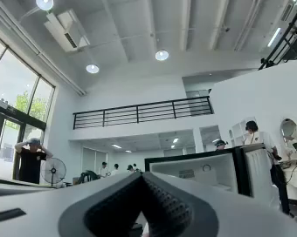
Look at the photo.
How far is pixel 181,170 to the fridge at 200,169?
0.4 ft
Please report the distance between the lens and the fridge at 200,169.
2.4 ft
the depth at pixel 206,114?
15.2 ft
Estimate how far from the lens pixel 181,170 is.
2.4 ft
